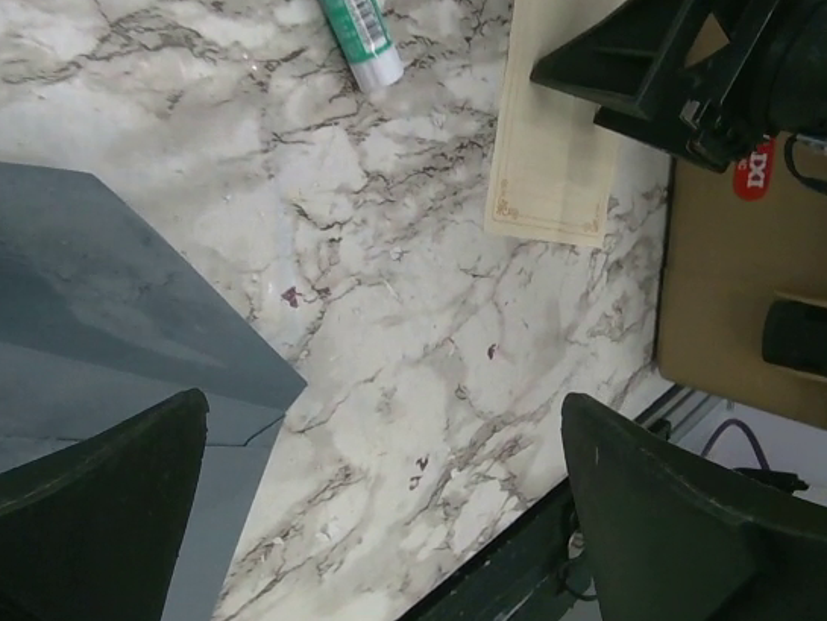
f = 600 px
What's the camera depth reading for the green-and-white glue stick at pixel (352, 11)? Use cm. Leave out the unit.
22.2
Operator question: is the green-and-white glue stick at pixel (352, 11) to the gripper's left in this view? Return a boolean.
true
